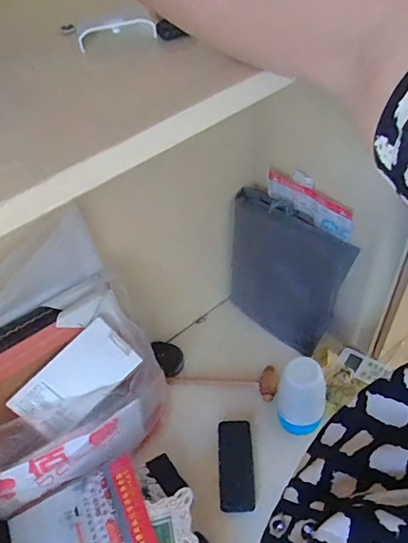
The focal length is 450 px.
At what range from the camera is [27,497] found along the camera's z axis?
633 millimetres

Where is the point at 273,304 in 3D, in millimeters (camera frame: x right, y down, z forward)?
(136, 67, 878)

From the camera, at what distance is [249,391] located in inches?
32.07

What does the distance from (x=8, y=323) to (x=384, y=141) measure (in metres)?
0.55

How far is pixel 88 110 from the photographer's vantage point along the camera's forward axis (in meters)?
0.40

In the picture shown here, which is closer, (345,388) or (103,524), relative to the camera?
(103,524)

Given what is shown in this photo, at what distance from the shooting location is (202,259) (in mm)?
930

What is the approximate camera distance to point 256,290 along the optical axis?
0.89 metres

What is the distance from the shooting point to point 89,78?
379mm

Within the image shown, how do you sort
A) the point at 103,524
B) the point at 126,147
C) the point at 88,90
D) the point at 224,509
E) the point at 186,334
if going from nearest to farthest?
the point at 126,147
the point at 88,90
the point at 103,524
the point at 224,509
the point at 186,334

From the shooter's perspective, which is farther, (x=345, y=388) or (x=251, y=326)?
(x=251, y=326)

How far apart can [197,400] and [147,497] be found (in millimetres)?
196

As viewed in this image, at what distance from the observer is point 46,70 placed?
38.1 centimetres

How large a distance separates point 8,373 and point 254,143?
1.682ft

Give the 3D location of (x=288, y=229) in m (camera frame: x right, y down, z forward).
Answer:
(0.141, -0.067, 0.757)

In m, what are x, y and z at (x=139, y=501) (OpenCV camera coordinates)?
(-0.093, 0.327, 0.608)

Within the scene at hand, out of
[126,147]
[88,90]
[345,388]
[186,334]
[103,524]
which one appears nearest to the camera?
[126,147]

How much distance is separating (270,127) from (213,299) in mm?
375

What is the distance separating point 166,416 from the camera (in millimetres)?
793

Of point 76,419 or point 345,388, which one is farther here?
point 345,388

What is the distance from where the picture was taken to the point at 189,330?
3.022 ft

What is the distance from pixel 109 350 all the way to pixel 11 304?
0.470ft

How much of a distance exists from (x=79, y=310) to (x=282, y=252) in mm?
355
